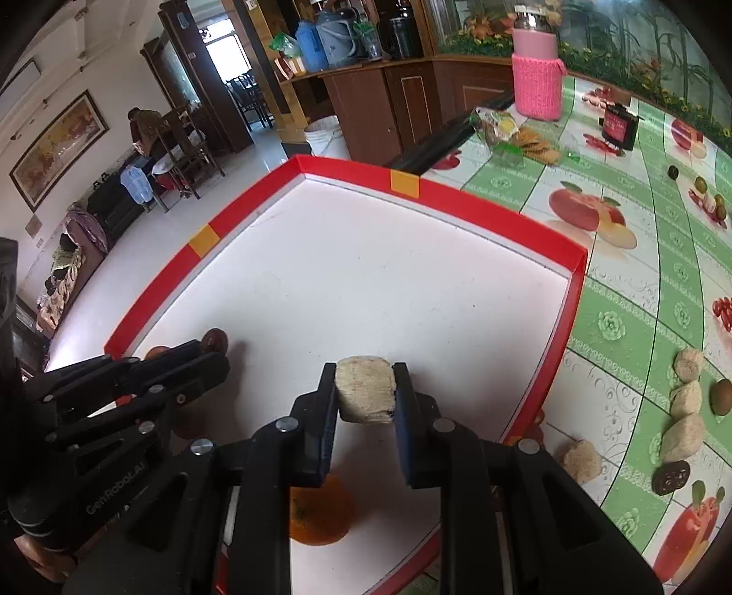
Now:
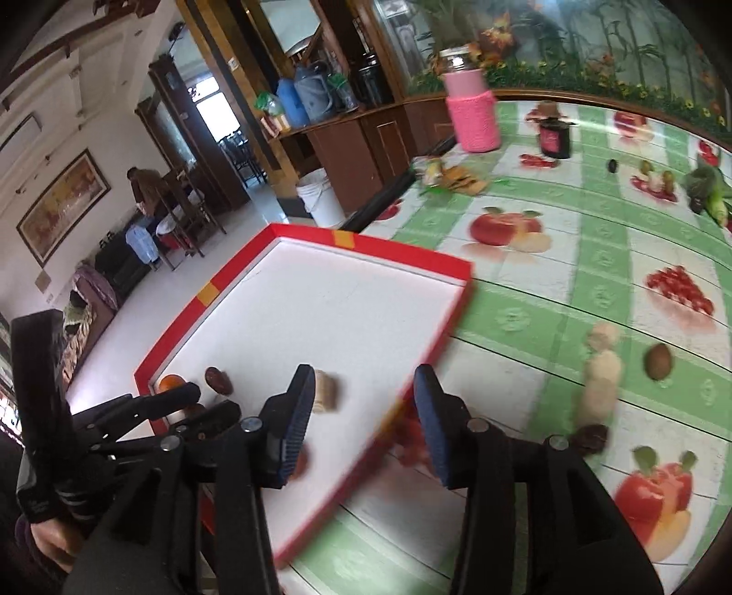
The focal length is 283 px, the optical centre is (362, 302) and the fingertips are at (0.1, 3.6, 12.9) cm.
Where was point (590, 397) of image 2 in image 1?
[686, 434]
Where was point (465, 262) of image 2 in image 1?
[578, 247]
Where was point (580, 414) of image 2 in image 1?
[667, 448]
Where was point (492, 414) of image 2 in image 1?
[595, 443]
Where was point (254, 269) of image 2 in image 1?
[268, 212]
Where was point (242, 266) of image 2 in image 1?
[251, 207]
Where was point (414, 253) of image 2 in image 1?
[505, 218]
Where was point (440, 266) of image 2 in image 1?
[539, 243]
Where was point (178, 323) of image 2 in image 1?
[166, 274]
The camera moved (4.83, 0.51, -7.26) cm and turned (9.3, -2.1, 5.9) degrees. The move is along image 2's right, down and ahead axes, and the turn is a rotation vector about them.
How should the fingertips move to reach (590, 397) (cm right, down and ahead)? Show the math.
In image 1: (686, 434)
Lens distortion: too large to triangulate
Depth ≈ 10.9 cm
Right of the camera ≈ 12.3 cm
Down from the camera ≈ 5.2 cm
From the fingertips = (right, down, depth) − fingertips = (12.3, 5.2, 10.9) − (0.1, 3.6, 12.9) = (12.2, 1.6, -2.0) cm
Would the fingertips close on that exact spot? no
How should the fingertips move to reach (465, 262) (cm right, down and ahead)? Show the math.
In image 1: (578, 247)
Lens distortion: too large to triangulate
Depth ≈ 19.7 cm
Right of the camera ≈ 7.6 cm
Down from the camera ≈ -2.9 cm
From the fingertips = (right, down, depth) − fingertips = (7.6, -2.9, 19.7) − (0.1, 3.6, 12.9) = (7.5, -6.5, 6.8) cm
Would the fingertips close on that exact spot? no
